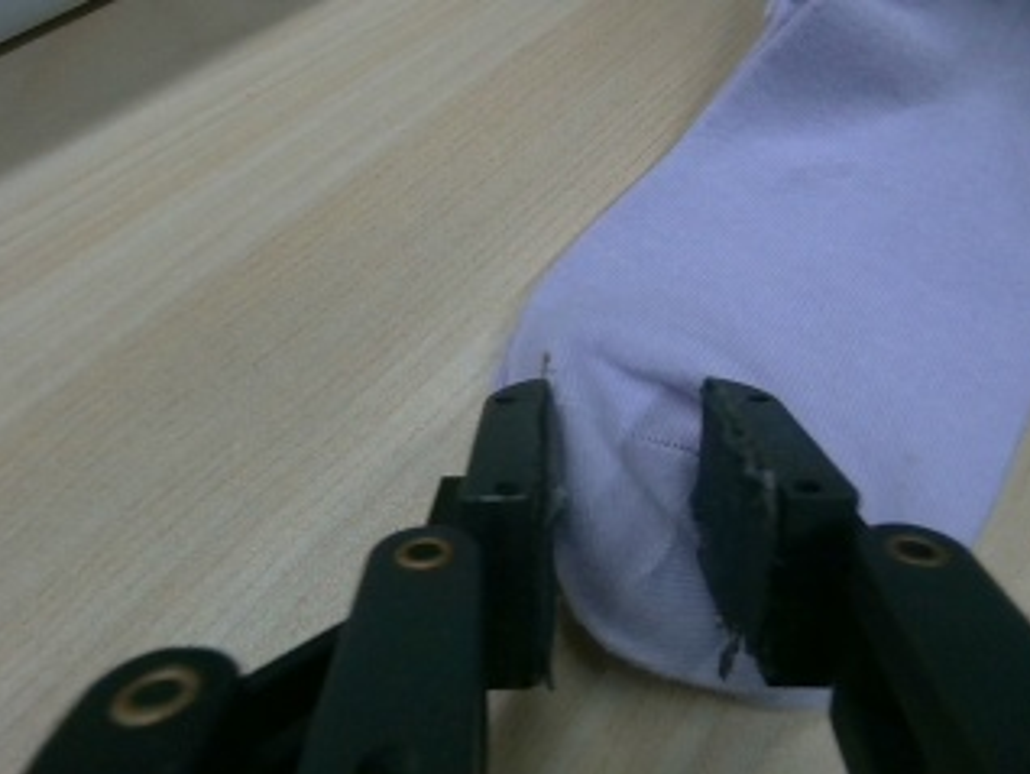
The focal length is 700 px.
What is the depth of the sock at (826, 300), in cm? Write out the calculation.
Real size ~ 8.3 cm
Edges: (634, 190), (1027, 416)
Size in pixels = sqrt((1027 - 634)**2 + (416 - 190)**2) = 453 px
Distance = focal length * real size / size in pixels = 700 * 8.3 / 453 = 12.8 cm
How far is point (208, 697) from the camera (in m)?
0.05
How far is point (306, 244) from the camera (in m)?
0.13
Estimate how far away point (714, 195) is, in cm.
13.5
